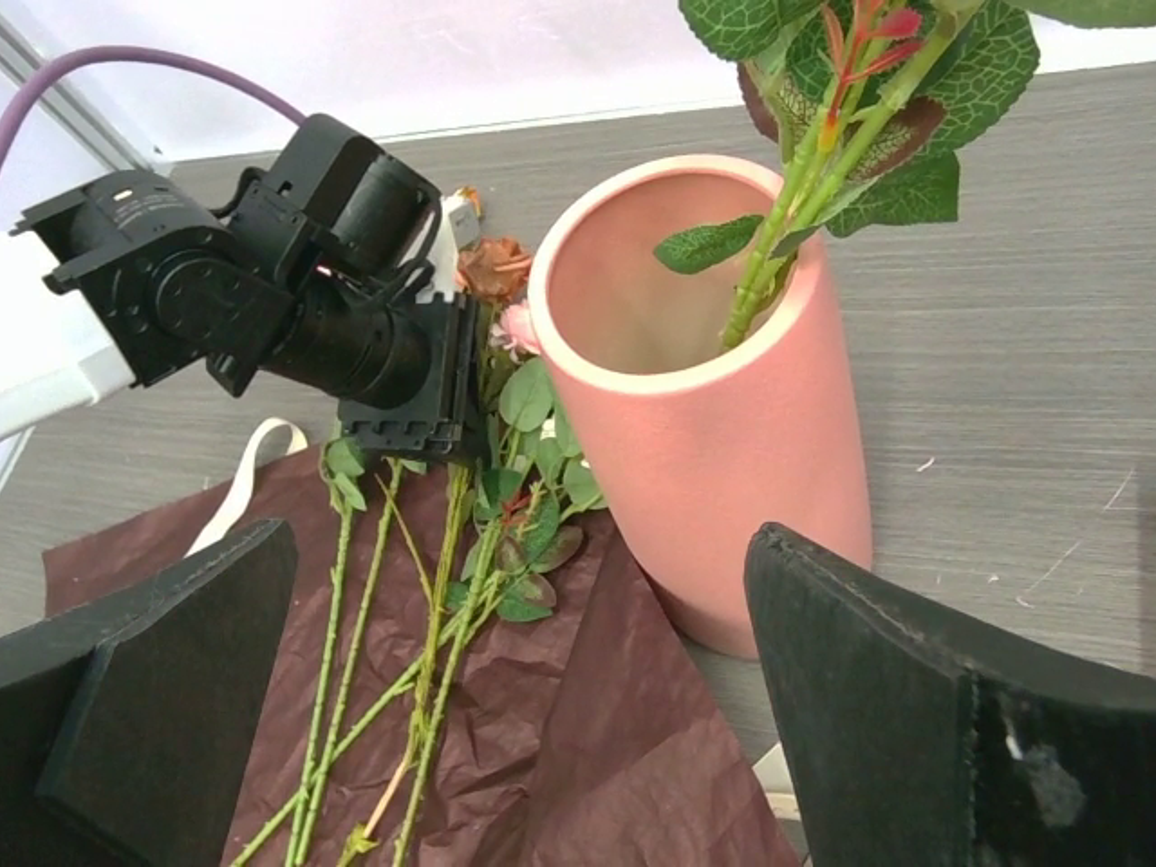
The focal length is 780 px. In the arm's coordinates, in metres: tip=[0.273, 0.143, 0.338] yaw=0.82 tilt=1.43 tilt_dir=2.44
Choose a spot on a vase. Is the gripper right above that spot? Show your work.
Vase: at (716, 432)
Spot straight below the gripper: (700, 737)
Offset right in the image: about 0.035 m
Offset up in the image: about 0.057 m
Image right, in the arm's axes = (cos(yaw), sin(yaw)) = (cos(0.82), sin(0.82)) = (0.682, 0.731)
Image up, in the arm's axes = (-sin(yaw), cos(yaw)) = (-0.731, 0.682)
Move = offset right * image right + offset up * image up = 0.035 * (0.682, 0.731) + 0.057 * (-0.731, 0.682) = (-0.018, 0.064) m
New position = tip + move = (0.273, 0.143) + (-0.018, 0.064) = (0.255, 0.207) m
Length of the move = sqrt((-0.018)^2 + 0.064^2) = 0.066 m
Lined up (within 0.02 m)? 0.066 >= 0.02, so no
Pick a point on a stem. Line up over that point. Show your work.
Stem: at (349, 667)
Spot straight below the gripper: (700, 737)
Offset right in the image: about -0.233 m
Offset up in the image: about 0.074 m
Image right, in the arm's axes = (cos(yaw), sin(yaw)) = (cos(0.82), sin(0.82)) = (0.682, 0.731)
Image up, in the arm's axes = (-sin(yaw), cos(yaw)) = (-0.731, 0.682)
Move = offset right * image right + offset up * image up = -0.233 * (0.682, 0.731) + 0.074 * (-0.731, 0.682) = (-0.213, -0.120) m
New position = tip + move = (0.273, 0.143) + (-0.213, -0.120) = (0.060, 0.023) m
Length of the move = sqrt((-0.213)^2 + (-0.120)^2) = 0.244 m
Already lined up (within 0.02 m)? 0.244 >= 0.02, so no
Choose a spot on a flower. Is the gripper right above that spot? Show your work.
Flower: at (508, 329)
Spot straight below the gripper: (700, 737)
Offset right in the image: about -0.103 m
Offset up in the image: about 0.272 m
Image right, in the arm's axes = (cos(yaw), sin(yaw)) = (cos(0.82), sin(0.82)) = (0.682, 0.731)
Image up, in the arm's axes = (-sin(yaw), cos(yaw)) = (-0.731, 0.682)
Move = offset right * image right + offset up * image up = -0.103 * (0.682, 0.731) + 0.272 * (-0.731, 0.682) = (-0.269, 0.110) m
New position = tip + move = (0.273, 0.143) + (-0.269, 0.110) = (0.004, 0.253) m
Length of the move = sqrt((-0.269)^2 + 0.110^2) = 0.291 m
Lined up (within 0.02 m)? 0.291 >= 0.02, so no
